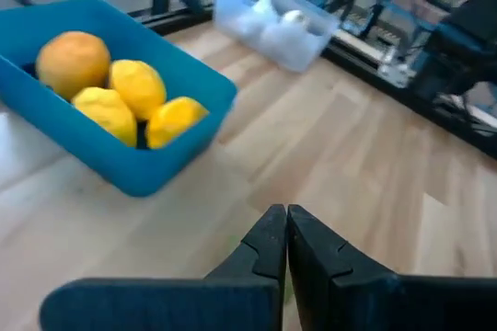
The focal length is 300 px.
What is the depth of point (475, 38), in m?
0.422
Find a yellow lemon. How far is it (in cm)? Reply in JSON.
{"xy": [98, 102], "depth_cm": 23.3}
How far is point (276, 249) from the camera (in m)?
0.070
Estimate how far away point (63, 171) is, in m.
0.236
